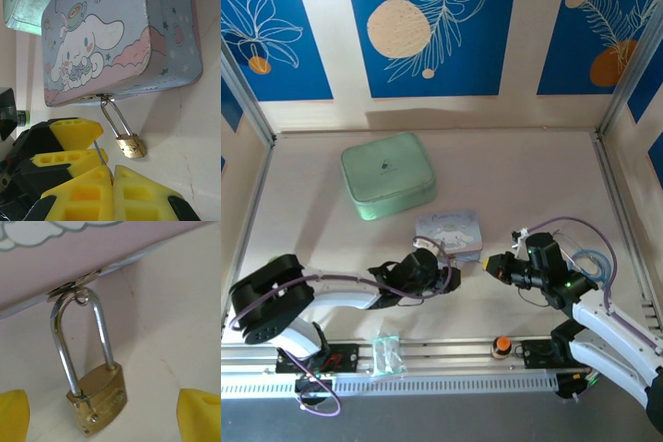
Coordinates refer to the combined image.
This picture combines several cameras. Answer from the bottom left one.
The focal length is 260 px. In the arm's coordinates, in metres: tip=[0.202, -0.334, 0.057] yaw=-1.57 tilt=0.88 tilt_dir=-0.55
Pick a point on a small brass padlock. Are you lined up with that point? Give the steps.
Small brass padlock: at (97, 402)
Going straight down, the gripper lands at: (76, 398)
Offset right in the picture ≈ 0.011 m
Offset up in the picture ≈ -0.002 m
Picture right, in the arm's axes = (cos(yaw), sin(yaw)) = (cos(-1.57), sin(-1.57)) = (0.001, -1.000)
Picture up, in the arm's axes = (-sin(yaw), cos(yaw)) = (1.000, 0.001)
Move = offset right × picture right + offset up × picture up = 0.011 × (0.001, -1.000) + (-0.002) × (1.000, 0.001) = (-0.002, -0.011) m
New position = tip + move = (0.202, -0.334) + (-0.002, -0.011) = (0.200, -0.345) m
Distance to move = √((-0.002)² + (-0.011)²) = 0.011 m
Lined up (within 0.02 m)? 0.011 < 0.02, so yes
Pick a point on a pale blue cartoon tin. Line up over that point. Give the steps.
Pale blue cartoon tin: at (21, 237)
Going straight down, the gripper lands at: (76, 398)
Offset right in the picture ≈ -0.041 m
Offset up in the picture ≈ 0.038 m
Picture right, in the arm's axes = (cos(yaw), sin(yaw)) = (cos(-1.57), sin(-1.57)) = (0.001, -1.000)
Picture up, in the arm's axes = (-sin(yaw), cos(yaw)) = (1.000, 0.001)
Move = offset right × picture right + offset up × picture up = -0.041 × (0.001, -1.000) + 0.038 × (1.000, 0.001) = (0.038, 0.041) m
New position = tip + move = (0.202, -0.334) + (0.038, 0.041) = (0.240, -0.293) m
Distance to move = √(0.038² + 0.041²) = 0.056 m
Already lined up (within 0.02 m)? 0.056 ≥ 0.02, so no
